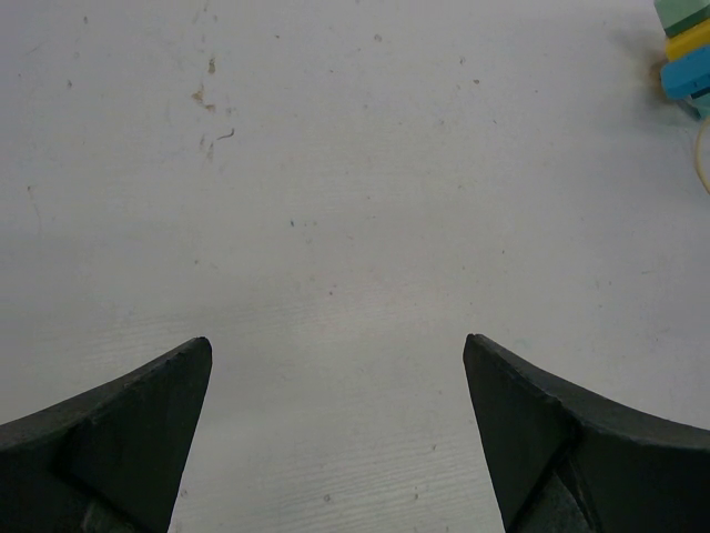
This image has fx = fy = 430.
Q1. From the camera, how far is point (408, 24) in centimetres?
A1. 43

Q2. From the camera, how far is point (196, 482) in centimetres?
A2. 28

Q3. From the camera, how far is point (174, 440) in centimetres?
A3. 12

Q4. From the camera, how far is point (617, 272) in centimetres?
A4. 42

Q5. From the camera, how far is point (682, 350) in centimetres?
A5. 41

